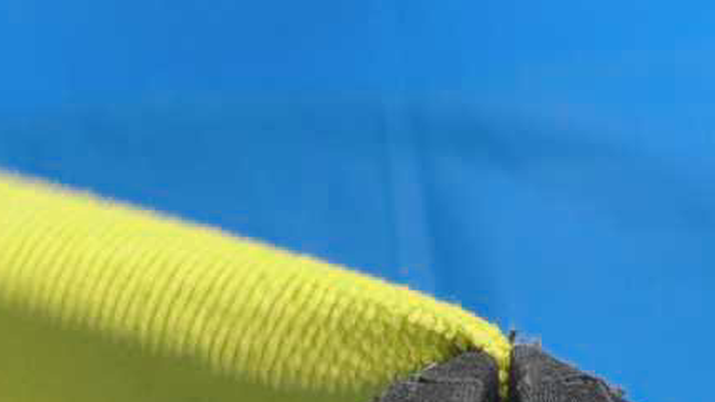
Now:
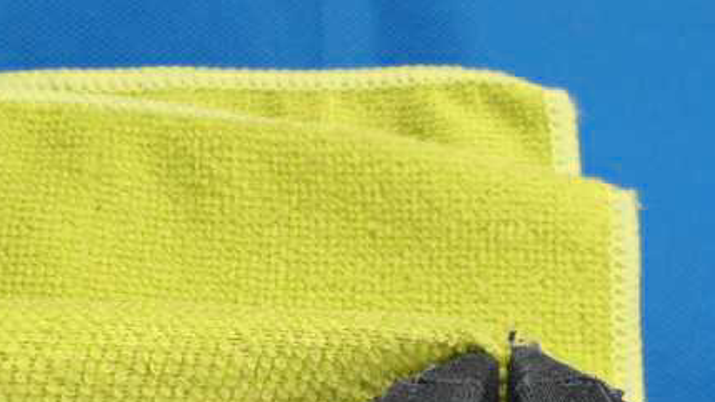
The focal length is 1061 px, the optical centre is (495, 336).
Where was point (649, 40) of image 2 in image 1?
[619, 277]
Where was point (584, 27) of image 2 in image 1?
[574, 273]
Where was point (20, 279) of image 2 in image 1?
out of view
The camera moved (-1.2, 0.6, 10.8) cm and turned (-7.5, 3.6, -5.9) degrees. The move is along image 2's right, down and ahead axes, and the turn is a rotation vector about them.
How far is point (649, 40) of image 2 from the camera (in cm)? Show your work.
Match in image 1: (619, 277)
Lens distortion: small
With the camera's turn undone = (619, 277) rotated by (7.5, -3.6, 5.9) degrees = (566, 147)
Disparity in y = 147 - 40 = 107 px
Pixels from centre = 147 - 336 = -189 px
Depth = (focal length * move down - pixels from centre * move ahead) / disparity = (1061 * 0.6 - (-189) * 10.8) / 107 = (636.6 - (-2041.2)) / 107 = 2677.8 / 107 = 25.0 cm
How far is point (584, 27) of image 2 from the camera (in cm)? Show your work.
Match in image 1: (574, 273)
Lens distortion: small
With the camera's turn undone = (574, 273) rotated by (7.5, -3.6, 5.9) degrees = (521, 138)
Disparity in y = 138 - 27 = 111 px
Pixels from centre = 138 - 336 = -198 px
Depth = (focal length * move down - pixels from centre * move ahead) / disparity = (1061 * 0.6 - (-198) * 10.8) / 111 = (636.6 - (-2138.4)) / 111 = 2775 / 111 = 25.0 cm
